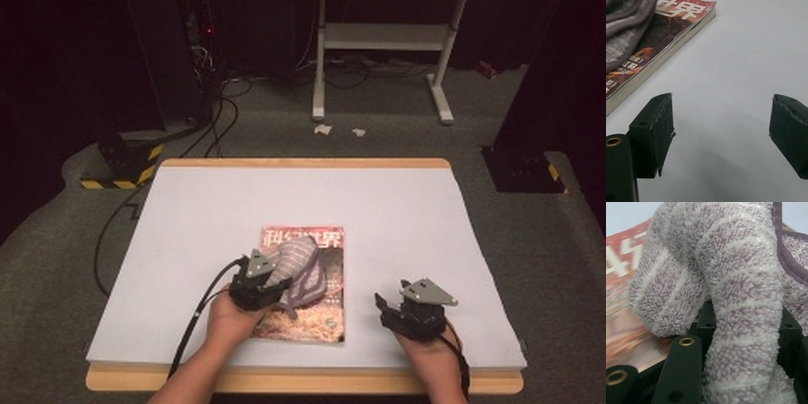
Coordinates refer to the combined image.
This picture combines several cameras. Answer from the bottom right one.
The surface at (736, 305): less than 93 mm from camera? Yes.
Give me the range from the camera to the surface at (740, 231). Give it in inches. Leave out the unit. 2.5
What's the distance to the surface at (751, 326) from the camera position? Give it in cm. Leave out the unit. 5.8
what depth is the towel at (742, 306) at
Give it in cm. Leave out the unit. 6.0
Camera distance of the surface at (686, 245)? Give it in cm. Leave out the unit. 8.2
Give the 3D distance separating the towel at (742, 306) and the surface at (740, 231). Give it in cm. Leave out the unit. 2.7
